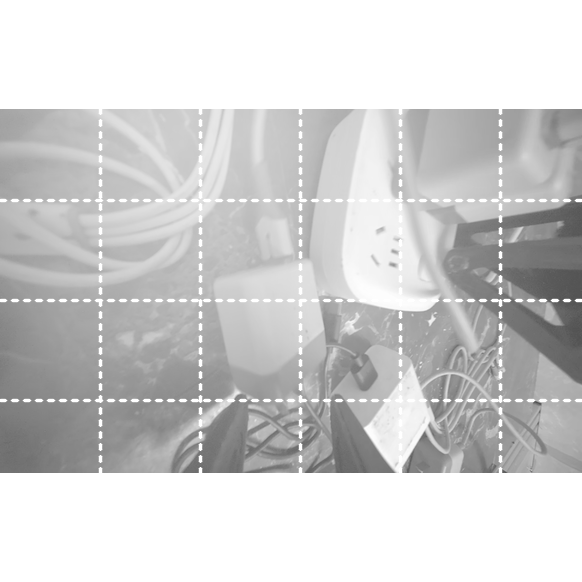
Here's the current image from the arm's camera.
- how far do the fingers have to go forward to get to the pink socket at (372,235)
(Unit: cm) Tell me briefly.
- Close to 3.5 cm.
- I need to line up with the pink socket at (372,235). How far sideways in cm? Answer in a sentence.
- My estimate is 4.0 cm to the right.
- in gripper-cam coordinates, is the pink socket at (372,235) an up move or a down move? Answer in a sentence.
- The answer is up.
